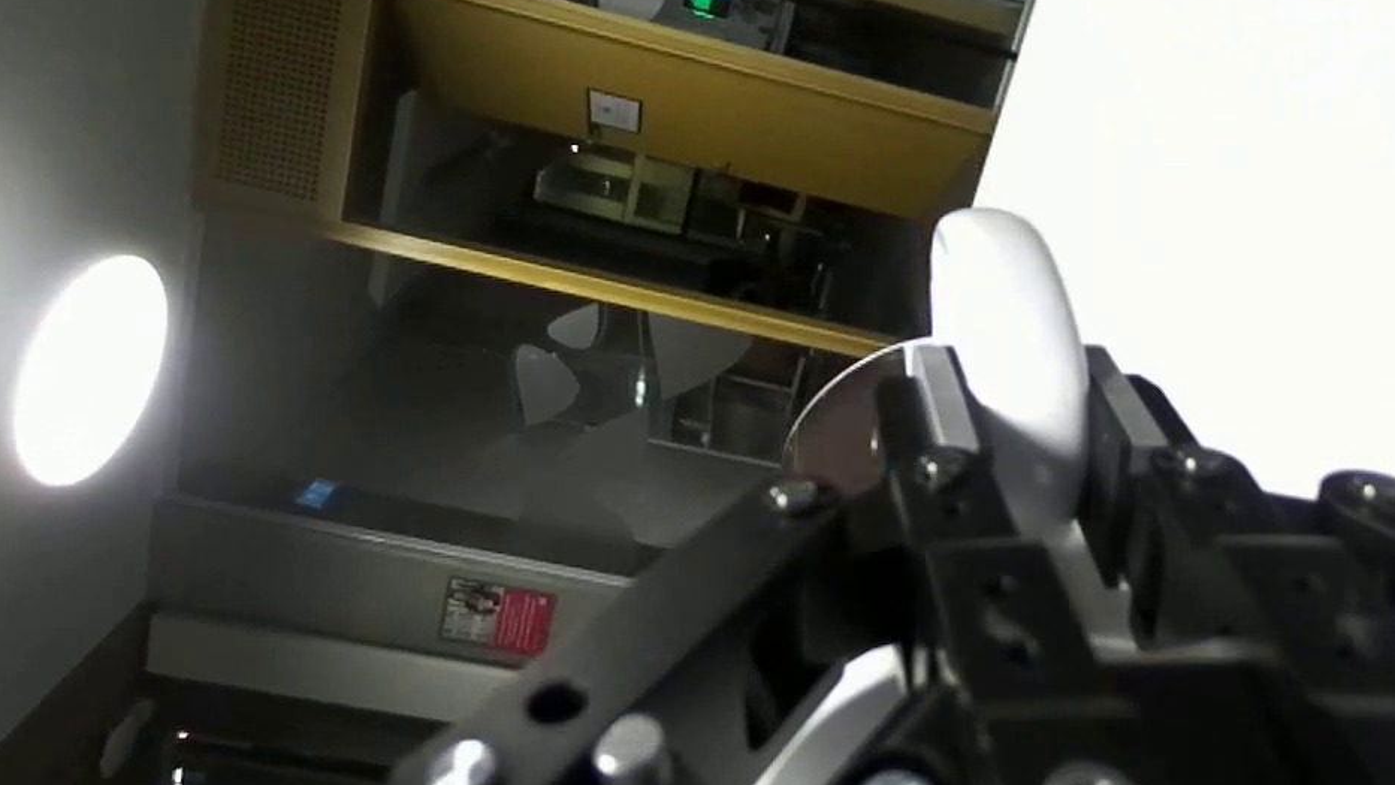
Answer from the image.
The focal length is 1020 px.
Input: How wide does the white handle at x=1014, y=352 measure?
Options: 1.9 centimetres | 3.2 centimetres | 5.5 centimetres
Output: 1.9 centimetres
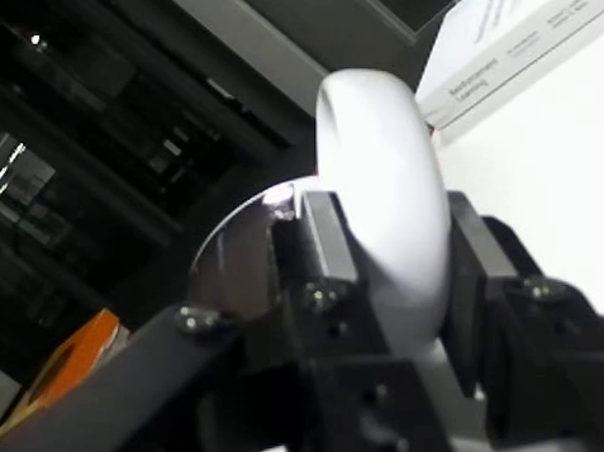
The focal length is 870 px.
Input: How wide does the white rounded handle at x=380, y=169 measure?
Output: 1.8 centimetres
